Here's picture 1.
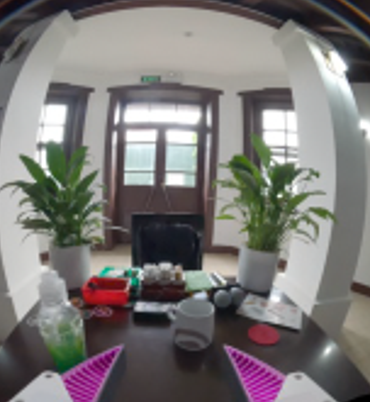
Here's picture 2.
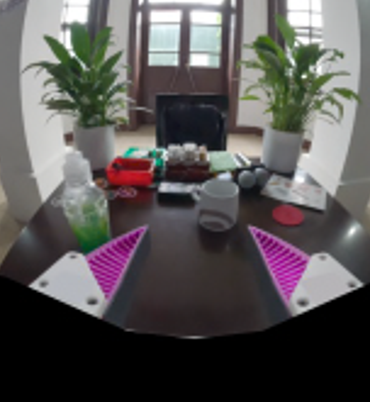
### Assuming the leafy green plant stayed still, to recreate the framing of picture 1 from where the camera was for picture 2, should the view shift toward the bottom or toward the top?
toward the top

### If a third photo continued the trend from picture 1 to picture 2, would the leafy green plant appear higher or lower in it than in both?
higher

